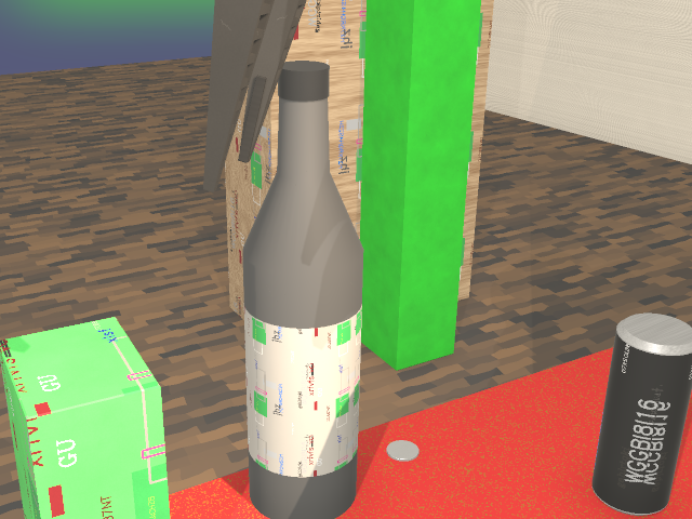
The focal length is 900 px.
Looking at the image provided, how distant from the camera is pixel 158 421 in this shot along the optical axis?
46.9 centimetres

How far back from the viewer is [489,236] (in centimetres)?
270.0

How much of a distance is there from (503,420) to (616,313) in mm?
1620

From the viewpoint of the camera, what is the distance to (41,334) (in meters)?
0.509

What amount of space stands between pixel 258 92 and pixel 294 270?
156 mm

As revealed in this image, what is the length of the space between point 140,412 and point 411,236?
4.634 feet

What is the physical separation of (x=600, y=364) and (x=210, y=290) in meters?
1.619

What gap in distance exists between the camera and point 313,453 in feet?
1.908

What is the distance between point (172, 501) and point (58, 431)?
0.201m

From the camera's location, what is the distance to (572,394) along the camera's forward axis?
30.04 inches

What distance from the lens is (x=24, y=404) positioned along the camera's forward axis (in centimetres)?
44.3

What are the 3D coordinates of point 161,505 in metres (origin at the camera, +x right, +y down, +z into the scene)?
(-0.101, 0.134, 0.490)

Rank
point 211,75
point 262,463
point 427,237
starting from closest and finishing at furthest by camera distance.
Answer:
1. point 211,75
2. point 262,463
3. point 427,237

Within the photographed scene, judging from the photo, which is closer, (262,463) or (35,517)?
(35,517)

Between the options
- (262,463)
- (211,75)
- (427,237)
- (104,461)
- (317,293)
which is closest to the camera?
(211,75)

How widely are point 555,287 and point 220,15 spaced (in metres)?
2.152

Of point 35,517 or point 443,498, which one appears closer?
point 35,517

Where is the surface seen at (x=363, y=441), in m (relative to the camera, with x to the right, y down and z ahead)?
(0.014, 0.141, 0.694)

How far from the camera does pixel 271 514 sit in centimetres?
60.7

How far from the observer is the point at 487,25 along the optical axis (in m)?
2.022

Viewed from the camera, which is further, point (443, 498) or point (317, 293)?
point (443, 498)

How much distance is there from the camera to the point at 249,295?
55.6 centimetres

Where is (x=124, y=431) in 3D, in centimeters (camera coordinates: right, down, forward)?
(-11.4, 8.9, 46.2)
